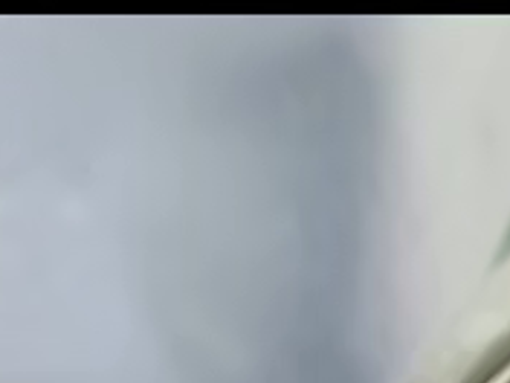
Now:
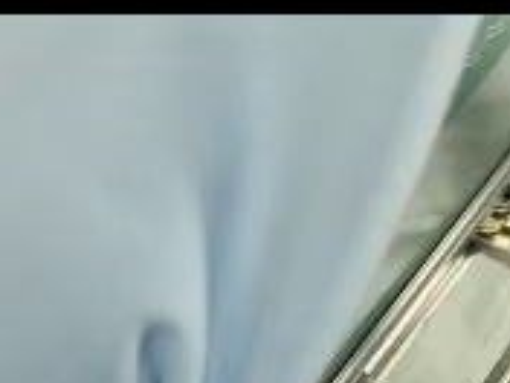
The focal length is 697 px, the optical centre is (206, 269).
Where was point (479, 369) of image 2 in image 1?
out of view
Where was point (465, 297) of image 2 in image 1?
out of view
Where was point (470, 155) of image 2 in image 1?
out of view
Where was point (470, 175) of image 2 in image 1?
out of view
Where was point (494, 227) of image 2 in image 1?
out of view
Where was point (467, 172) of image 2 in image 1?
out of view
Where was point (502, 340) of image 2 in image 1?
out of view
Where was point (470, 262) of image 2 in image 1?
out of view
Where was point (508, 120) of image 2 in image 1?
out of view
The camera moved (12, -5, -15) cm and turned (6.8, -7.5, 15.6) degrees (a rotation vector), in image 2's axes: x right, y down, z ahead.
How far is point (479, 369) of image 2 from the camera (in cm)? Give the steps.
In image 1: out of view, so can't triangulate
Estimated depth ≈ 51.9 cm
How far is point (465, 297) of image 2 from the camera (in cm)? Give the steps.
In image 1: out of view, so can't triangulate
Estimated depth ≈ 50.6 cm
